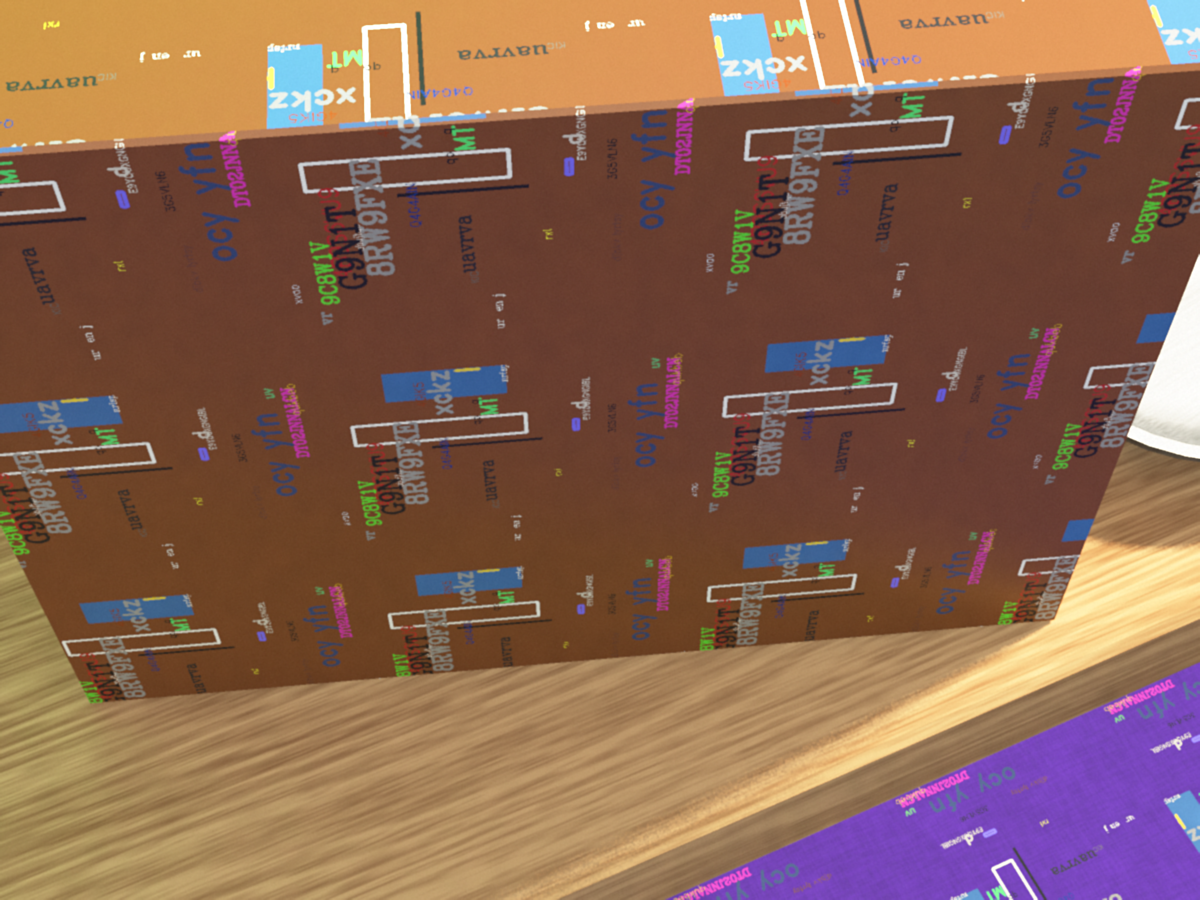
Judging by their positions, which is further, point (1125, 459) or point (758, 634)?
point (1125, 459)

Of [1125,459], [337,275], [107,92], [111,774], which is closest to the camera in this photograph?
[107,92]

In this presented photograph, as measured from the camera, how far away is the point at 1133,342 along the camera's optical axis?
31.2 centimetres

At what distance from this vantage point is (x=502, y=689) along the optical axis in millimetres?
383

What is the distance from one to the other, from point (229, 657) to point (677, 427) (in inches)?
4.37

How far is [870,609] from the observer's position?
0.380m

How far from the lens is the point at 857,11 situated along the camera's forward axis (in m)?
0.267

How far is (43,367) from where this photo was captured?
0.952ft

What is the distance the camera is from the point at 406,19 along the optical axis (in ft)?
0.873

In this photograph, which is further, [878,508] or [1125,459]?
[1125,459]

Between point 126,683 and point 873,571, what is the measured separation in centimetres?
15.2

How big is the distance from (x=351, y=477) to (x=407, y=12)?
0.089 metres

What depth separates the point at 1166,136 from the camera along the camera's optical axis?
0.271 m

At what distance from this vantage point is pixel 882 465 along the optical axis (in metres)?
0.336

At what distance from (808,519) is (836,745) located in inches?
2.16

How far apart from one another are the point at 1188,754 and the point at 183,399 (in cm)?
114.9

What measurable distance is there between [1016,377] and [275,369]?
0.411ft

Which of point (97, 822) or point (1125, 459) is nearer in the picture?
point (97, 822)

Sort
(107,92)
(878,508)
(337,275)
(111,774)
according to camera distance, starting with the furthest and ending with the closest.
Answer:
1. (111,774)
2. (878,508)
3. (337,275)
4. (107,92)

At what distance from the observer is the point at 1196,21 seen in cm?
26.5

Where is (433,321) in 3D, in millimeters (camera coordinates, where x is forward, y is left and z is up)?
(290, 26, 20)

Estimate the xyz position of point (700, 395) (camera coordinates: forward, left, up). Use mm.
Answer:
(313, -17, 9)

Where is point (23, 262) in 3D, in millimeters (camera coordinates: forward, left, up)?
(270, 84, 27)
